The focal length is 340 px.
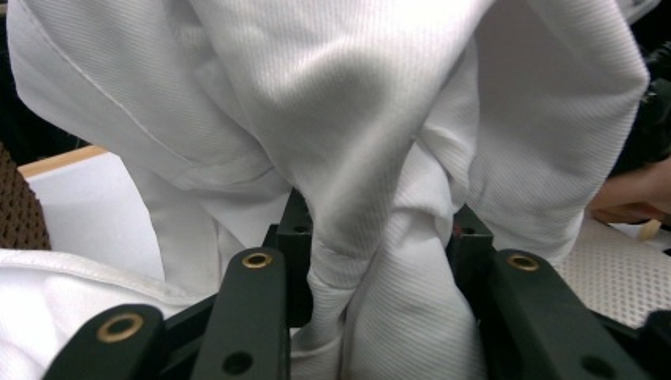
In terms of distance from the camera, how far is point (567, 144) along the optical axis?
0.281ft

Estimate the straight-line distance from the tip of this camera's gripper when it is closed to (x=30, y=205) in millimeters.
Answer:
342

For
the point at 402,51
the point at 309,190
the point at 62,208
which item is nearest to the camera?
the point at 402,51

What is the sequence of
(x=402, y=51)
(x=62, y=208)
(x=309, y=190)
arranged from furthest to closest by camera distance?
(x=62, y=208) > (x=309, y=190) > (x=402, y=51)

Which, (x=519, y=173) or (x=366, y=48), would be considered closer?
(x=366, y=48)

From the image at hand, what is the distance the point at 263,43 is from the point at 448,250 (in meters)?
0.06

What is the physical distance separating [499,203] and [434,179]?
0.03 metres

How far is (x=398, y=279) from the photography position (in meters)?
0.07

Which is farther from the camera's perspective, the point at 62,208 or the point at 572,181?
the point at 62,208

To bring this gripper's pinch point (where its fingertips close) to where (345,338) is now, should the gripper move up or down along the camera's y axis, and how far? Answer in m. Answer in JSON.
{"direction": "down", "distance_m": 0.027}

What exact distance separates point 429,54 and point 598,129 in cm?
5.0

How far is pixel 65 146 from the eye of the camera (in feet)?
4.84

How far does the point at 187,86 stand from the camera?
3.68 inches

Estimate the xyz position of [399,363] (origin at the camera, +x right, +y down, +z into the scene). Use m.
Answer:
(0.013, 0.035, 0.069)

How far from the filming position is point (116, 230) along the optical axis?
314 millimetres

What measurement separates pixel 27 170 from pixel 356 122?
1.652 ft

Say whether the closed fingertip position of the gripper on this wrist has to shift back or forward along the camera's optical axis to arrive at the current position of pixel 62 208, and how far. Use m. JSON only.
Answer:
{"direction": "forward", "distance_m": 0.230}

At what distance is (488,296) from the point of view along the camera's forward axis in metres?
0.07

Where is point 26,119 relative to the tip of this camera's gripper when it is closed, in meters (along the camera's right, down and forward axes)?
(-1.202, -0.280, 1.200)

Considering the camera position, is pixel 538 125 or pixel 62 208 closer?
pixel 538 125

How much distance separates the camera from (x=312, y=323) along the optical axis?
79 mm

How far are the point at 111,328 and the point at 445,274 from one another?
2.47 inches

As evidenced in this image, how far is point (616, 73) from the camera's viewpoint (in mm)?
73

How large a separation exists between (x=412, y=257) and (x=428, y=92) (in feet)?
0.11

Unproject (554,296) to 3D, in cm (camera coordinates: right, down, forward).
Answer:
(3.9, 1.9, 6.1)

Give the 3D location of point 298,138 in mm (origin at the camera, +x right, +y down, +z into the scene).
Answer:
(-8, -12, 78)

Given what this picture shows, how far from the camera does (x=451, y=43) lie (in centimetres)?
6.0
